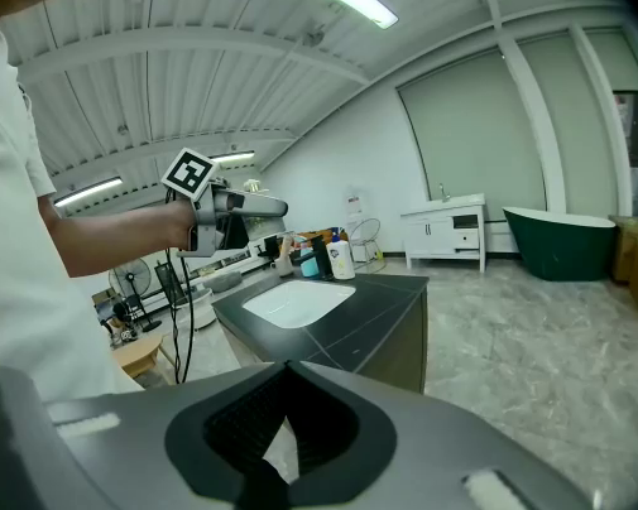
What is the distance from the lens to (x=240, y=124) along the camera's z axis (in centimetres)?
267.9

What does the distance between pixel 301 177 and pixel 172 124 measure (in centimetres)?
274.6

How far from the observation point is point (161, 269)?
9.613 ft

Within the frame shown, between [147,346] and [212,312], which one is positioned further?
[212,312]

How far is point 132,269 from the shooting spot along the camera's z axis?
2440 millimetres

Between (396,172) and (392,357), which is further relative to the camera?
(396,172)

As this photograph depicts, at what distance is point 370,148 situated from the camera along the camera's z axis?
2.907 m

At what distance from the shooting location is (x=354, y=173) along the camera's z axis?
10.683 ft

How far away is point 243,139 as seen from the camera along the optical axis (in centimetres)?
292.9

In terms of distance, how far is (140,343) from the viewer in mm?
1081

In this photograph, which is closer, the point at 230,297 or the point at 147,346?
the point at 230,297

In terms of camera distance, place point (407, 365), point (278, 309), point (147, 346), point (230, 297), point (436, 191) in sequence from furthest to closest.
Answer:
point (436, 191), point (147, 346), point (230, 297), point (278, 309), point (407, 365)

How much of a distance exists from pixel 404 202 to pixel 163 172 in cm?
453.4

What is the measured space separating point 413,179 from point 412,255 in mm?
1116

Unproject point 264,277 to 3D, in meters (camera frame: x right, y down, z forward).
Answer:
(-1.213, 0.490, 4.131)

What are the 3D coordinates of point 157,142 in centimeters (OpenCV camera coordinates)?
(-230.6, -176.5, 203.1)

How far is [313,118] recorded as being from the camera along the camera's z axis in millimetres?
3141

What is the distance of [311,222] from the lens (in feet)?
14.413

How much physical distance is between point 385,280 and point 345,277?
15.4cm

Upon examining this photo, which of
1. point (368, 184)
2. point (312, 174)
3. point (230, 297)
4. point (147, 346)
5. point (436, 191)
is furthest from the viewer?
point (312, 174)

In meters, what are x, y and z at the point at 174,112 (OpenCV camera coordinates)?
(-1.717, -1.861, 1.709)

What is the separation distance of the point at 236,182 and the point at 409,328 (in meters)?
5.294

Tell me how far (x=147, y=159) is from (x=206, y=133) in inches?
45.74
